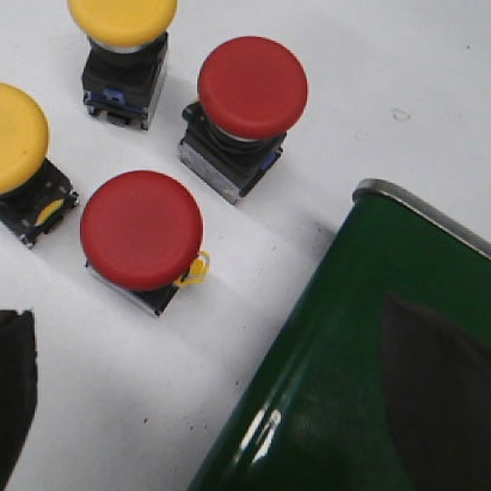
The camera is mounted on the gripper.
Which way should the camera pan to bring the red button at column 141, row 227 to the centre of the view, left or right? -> Left.
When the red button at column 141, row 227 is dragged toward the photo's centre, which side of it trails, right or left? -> Left.
